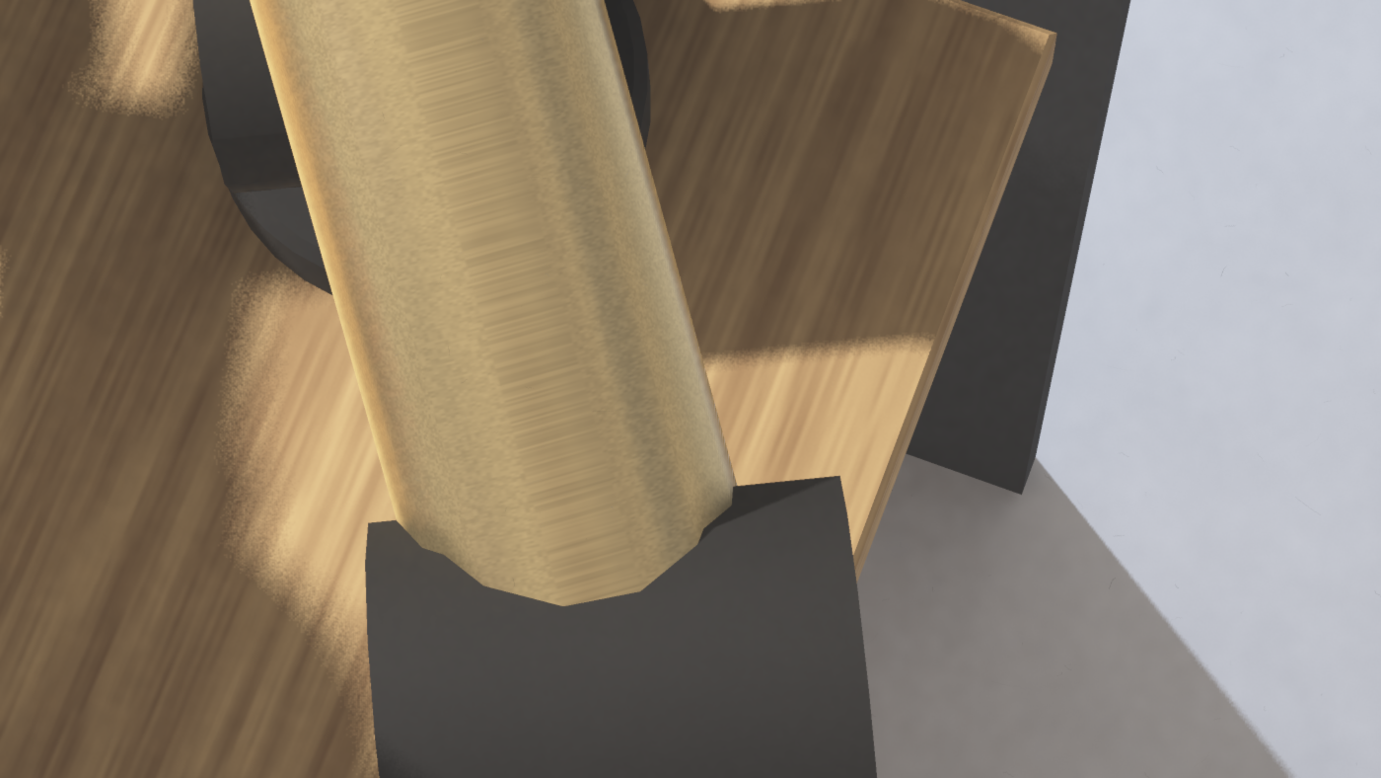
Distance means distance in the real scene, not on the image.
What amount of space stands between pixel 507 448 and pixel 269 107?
9.68 inches

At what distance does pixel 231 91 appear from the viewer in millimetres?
1152

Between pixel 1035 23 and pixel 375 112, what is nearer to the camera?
pixel 375 112

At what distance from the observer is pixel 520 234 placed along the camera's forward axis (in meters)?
0.936

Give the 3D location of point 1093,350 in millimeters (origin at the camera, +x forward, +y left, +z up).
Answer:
(2024, -195, 18)

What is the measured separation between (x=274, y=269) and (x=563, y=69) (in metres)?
0.348

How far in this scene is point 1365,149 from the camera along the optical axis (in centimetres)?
204.9

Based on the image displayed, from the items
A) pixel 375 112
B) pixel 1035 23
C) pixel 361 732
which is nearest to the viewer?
pixel 375 112

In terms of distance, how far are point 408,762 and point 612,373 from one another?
9.8 centimetres

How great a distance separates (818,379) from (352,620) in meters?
0.157

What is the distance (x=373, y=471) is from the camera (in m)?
1.256

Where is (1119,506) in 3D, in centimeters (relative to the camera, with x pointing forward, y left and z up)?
(200.2, -20.5, -5.6)

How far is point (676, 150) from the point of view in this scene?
1.282m

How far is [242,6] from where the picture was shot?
1.145 metres

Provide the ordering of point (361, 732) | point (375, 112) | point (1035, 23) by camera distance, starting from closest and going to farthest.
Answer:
1. point (375, 112)
2. point (361, 732)
3. point (1035, 23)

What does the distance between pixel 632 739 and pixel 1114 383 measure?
3.640ft

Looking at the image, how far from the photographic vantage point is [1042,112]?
1515mm

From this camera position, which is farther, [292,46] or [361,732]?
[361,732]

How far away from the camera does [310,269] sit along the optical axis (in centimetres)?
125.1

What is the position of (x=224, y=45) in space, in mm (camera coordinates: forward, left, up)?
(1147, 127, 94)

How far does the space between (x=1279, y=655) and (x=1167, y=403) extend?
133 mm

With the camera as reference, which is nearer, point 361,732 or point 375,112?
point 375,112

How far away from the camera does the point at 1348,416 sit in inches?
79.21
